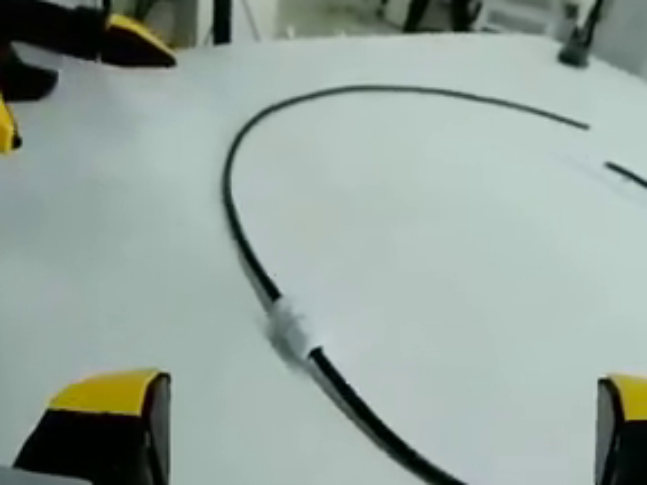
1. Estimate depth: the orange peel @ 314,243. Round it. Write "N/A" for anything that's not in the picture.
N/A
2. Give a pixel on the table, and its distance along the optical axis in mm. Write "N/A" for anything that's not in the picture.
481,245, 319 millimeters
